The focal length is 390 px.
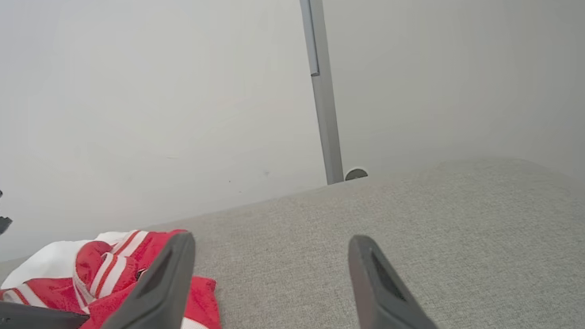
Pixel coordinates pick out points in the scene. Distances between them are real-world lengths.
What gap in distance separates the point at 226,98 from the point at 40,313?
434 millimetres

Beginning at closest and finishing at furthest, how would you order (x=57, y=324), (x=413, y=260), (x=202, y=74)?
(x=57, y=324), (x=413, y=260), (x=202, y=74)

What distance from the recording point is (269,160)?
0.662 meters

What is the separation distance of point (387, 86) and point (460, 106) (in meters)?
0.145

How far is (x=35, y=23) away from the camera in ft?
1.785

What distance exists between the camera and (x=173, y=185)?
649 mm

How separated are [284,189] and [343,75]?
21.4 centimetres

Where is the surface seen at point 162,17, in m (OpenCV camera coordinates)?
(-0.187, -0.210, 0.570)

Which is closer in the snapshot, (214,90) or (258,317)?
(258,317)

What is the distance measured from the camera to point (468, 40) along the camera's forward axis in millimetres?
686

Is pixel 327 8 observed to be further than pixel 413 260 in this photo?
Yes

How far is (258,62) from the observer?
2.004 ft

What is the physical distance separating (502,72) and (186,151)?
55.9cm

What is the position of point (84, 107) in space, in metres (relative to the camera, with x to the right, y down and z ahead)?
(-0.318, -0.088, 0.588)

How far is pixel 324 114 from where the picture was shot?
67.2 centimetres

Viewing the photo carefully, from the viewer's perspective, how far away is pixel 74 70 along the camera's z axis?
570 mm

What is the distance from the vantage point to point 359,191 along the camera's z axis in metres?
0.431
